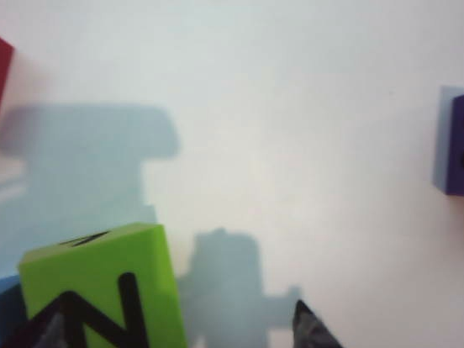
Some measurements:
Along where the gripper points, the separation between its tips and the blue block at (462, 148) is 9.9 centimeters.
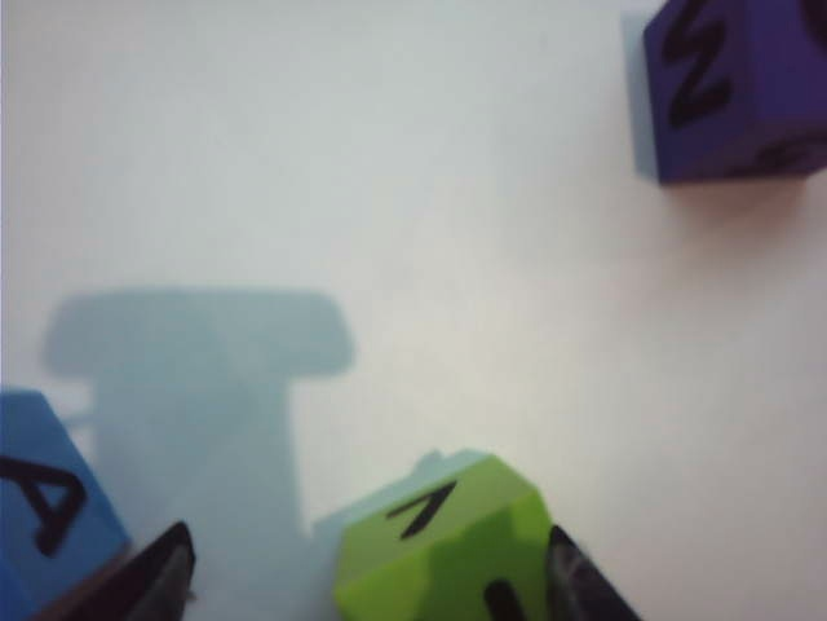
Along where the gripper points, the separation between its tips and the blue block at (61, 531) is 3.3 centimeters.
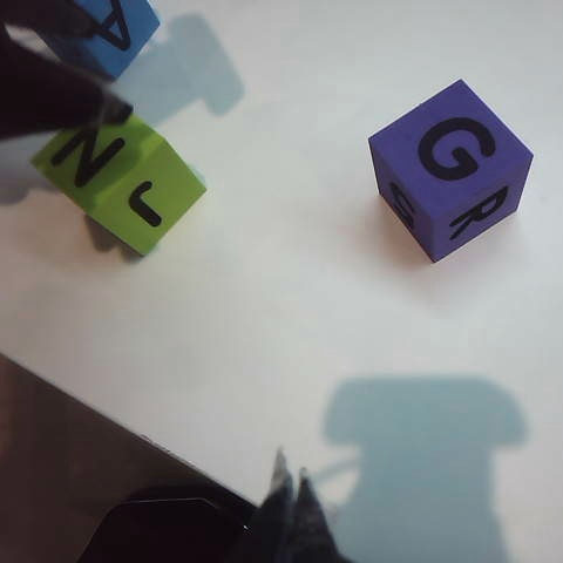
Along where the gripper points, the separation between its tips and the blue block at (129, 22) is 29.5 centimeters.
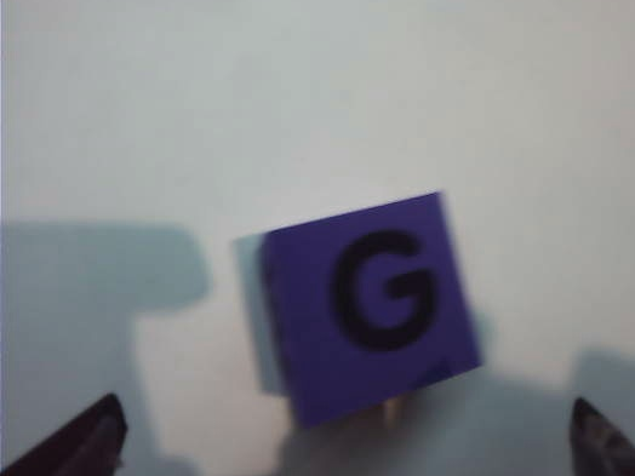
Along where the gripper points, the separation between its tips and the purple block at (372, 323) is 4.5 centimeters.
